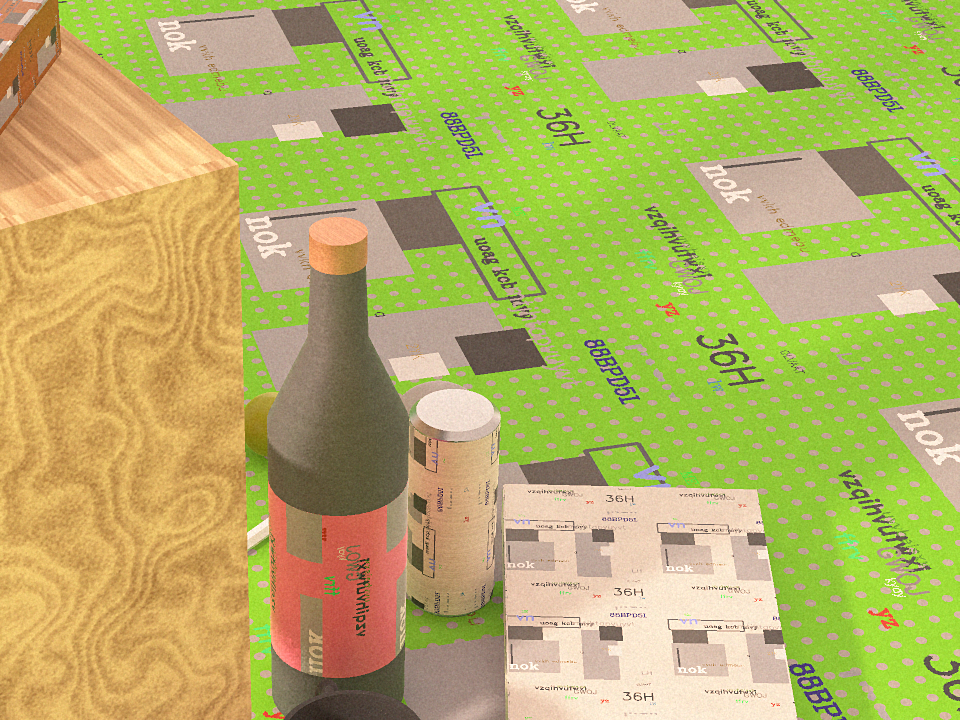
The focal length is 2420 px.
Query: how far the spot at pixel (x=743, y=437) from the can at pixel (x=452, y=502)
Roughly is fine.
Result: 0.3 m
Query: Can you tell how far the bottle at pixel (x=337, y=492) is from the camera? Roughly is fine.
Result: 1.3 m
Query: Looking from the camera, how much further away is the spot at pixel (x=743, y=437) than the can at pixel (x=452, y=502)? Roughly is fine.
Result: 0.2 m
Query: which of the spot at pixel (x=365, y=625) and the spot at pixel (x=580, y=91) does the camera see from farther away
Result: the spot at pixel (x=580, y=91)
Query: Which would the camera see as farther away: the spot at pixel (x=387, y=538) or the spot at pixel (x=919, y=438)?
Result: the spot at pixel (x=919, y=438)
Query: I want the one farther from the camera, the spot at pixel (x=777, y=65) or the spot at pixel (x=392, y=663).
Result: the spot at pixel (x=777, y=65)
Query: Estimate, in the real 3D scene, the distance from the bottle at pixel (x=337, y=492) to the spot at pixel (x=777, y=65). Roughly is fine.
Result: 1.0 m
